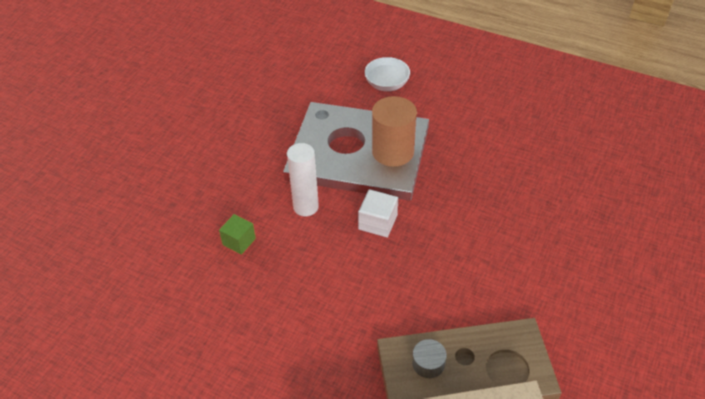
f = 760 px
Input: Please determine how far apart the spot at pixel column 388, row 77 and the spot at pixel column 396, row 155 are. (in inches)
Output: 6
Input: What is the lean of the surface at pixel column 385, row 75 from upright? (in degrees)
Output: 90
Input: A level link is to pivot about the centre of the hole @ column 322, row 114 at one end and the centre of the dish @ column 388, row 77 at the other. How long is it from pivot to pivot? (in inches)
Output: 4
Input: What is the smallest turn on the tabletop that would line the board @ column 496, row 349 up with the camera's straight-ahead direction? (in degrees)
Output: 83
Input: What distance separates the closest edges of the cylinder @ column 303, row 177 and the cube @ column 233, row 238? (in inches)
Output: 2
